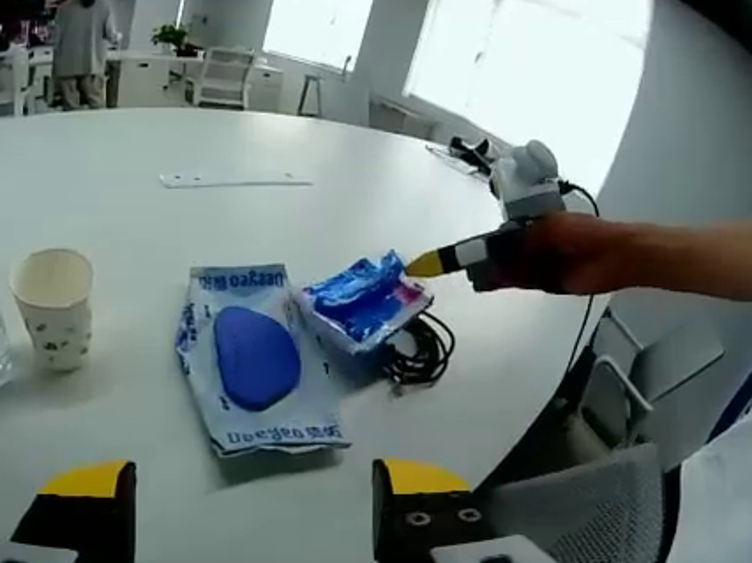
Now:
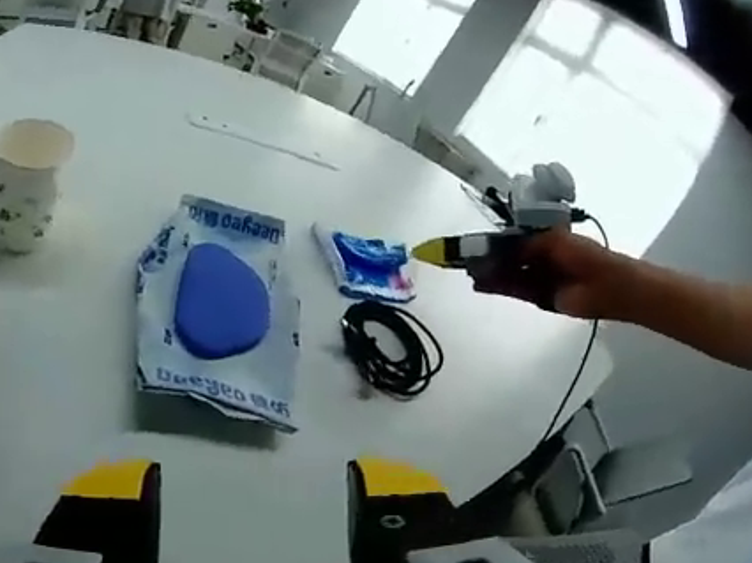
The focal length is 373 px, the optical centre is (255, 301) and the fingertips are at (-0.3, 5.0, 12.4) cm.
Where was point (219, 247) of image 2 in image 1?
[237, 308]
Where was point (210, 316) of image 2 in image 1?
[252, 373]
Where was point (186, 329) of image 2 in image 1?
[236, 391]
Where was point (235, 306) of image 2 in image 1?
[268, 355]
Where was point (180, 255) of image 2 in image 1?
[207, 326]
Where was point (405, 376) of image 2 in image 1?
[425, 366]
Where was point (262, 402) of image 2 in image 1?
[316, 431]
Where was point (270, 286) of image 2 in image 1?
[290, 327]
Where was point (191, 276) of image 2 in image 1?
[223, 343]
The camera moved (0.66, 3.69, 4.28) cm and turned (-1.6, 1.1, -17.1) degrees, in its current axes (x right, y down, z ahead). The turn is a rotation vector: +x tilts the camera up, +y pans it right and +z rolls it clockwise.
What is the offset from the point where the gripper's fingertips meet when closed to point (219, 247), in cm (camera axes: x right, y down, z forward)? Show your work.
Match in image 1: (237, 308)
Lens distortion: small
Corrected for the turn = (237, 308) rotated by (1.6, -1.1, 17.1) degrees = (230, 291)
Disparity in y = 291 - 247 = 44 px
Pixels from centre = 291 - 301 = -10 px
Depth = (focal length * move down - pixels from centre * move ahead) / disparity = (373 * 3.69 - (-10) * 4.28) / 44 = (1376.37 - (-42.8)) / 44 = 1419.17 / 44 = 32.3 cm
Right of the camera = (x - centre x) * depth / focal length = (219 - 255) * 32.3 / 373 = -3.1 cm
Down from the camera = (y - centre y) * depth / focal length = (247 - 301) * 32.3 / 373 = -4.7 cm
From the fingertips = (right, down, depth) - fingertips = (-3.1, -4.7, 32.3) - (-0.3, 5.0, 12.4) = (-2.8, -9.7, 19.9) cm
Between the fingers? no
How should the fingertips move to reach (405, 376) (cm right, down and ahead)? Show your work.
Match in image 1: (425, 366)
Lens distortion: too large to triangulate
Estimated depth ≈ 31.7 cm
Right of the camera ≈ 13.7 cm
Down from the camera ≈ 6.9 cm
From the fingertips = (right, down, depth) - fingertips = (13.7, 6.9, 31.7) - (-0.3, 5.0, 12.4) = (14.0, 1.9, 19.3) cm
Between the fingers? no
